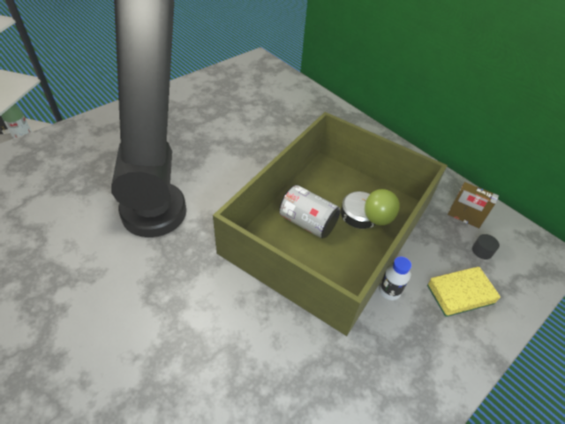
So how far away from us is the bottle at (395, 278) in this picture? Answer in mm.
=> ~752 millimetres.
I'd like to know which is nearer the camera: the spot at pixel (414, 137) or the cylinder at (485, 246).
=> The cylinder at (485, 246).
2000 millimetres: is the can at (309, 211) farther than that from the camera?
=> No.
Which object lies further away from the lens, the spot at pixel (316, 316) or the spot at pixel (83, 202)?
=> The spot at pixel (83, 202).
